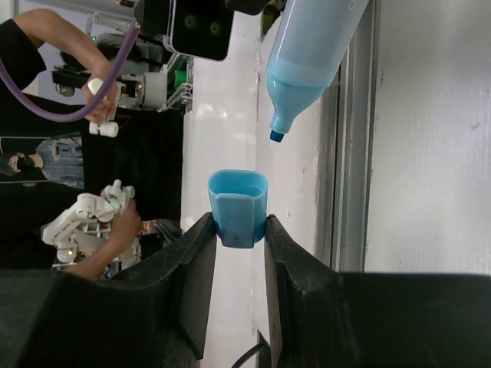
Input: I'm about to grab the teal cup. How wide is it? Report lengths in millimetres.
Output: Approx. 22 millimeters.
